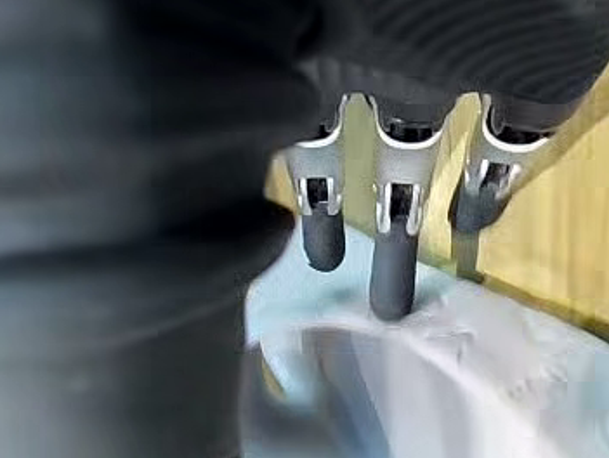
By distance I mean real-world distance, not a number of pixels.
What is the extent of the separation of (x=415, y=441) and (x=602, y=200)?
9.8 centimetres

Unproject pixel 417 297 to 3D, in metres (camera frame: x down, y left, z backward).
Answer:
(0.022, -0.036, -0.163)

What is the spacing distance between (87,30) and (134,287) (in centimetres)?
2.1

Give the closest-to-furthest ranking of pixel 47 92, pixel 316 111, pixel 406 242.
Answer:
pixel 47 92, pixel 316 111, pixel 406 242

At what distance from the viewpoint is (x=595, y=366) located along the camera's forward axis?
0.133 m

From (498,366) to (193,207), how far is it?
0.382ft

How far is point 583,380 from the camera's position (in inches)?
5.16

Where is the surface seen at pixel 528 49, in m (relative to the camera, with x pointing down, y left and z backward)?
(-0.024, -0.031, -0.072)

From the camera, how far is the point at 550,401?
0.423 feet

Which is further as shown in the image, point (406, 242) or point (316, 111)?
point (406, 242)

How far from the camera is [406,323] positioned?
15.7 cm

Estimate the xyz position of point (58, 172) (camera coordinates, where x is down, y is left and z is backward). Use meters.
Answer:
(-0.004, 0.020, -0.045)

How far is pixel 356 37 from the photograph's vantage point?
0.063m

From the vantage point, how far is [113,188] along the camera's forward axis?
4.7 cm

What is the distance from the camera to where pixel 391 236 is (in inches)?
5.68

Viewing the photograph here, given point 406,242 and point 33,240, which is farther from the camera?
point 406,242

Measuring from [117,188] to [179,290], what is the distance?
0.011 metres

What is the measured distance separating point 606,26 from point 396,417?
141mm

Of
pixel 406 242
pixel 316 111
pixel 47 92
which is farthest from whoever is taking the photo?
pixel 406 242

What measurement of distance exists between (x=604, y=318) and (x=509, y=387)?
40 millimetres

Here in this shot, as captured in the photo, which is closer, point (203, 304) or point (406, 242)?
point (203, 304)

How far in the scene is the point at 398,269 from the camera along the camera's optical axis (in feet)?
0.492

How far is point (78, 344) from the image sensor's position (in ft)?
0.161
